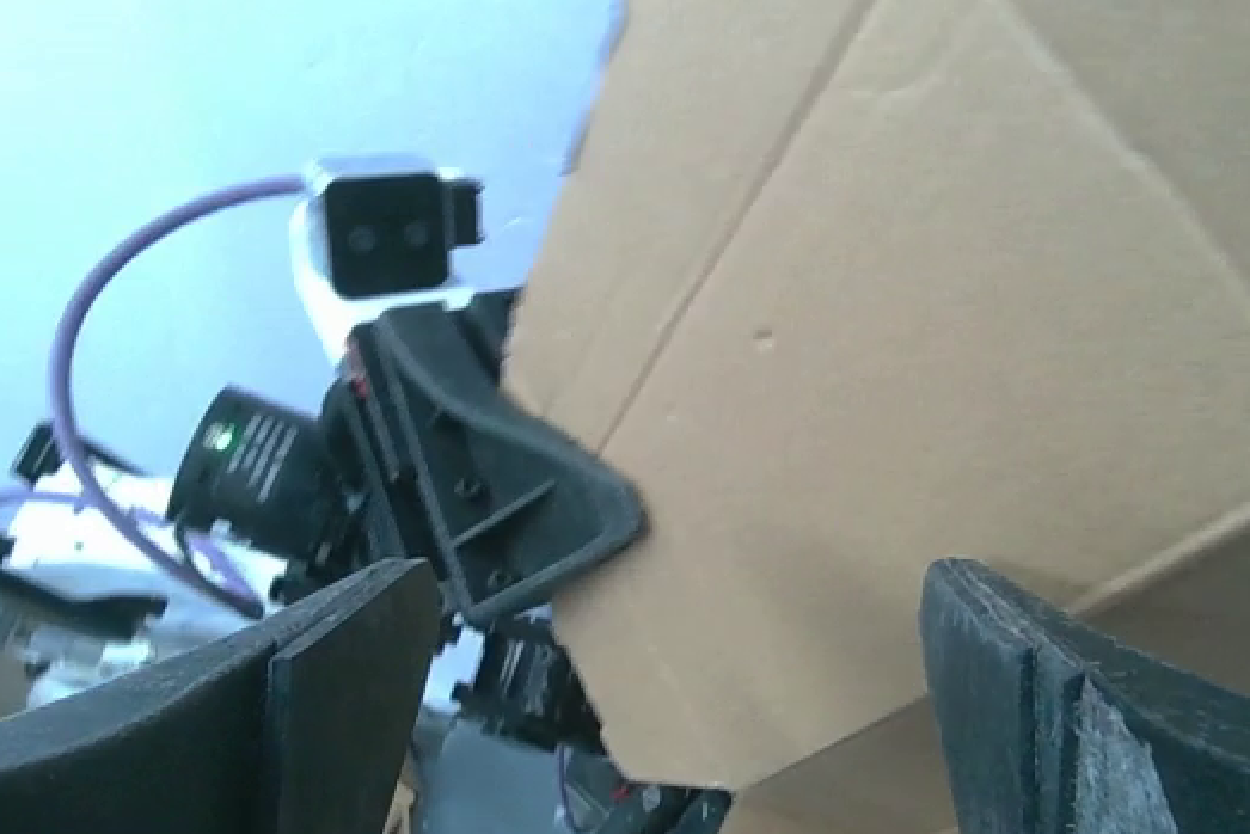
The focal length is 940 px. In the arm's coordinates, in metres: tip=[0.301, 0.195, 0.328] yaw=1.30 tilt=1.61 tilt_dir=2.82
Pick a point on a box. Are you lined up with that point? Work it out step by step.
Box: pixel (1028, 228)
Going straight down, the gripper lands at: (874, 666)
Gap right in the image ≈ 0.071 m
Gap up in the image ≈ 0.013 m
Image right, in the arm's axes = (cos(yaw), sin(yaw)) = (cos(1.30), sin(1.30)) = (0.267, 0.964)
Image up, in the arm's axes = (-sin(yaw), cos(yaw)) = (-0.964, 0.267)
Move = gap right × image right + gap up × image up = 0.071 × (0.267, 0.964) + 0.013 × (-0.964, 0.267) = (0.006, 0.072) m
Target = tip + move = (0.301, 0.195) + (0.006, 0.072) = (0.307, 0.267) m
Length of the move = √(0.006² + 0.072²) = 0.072 m
Lined up (within 0.02 m)? 0.072 ≥ 0.02, so no
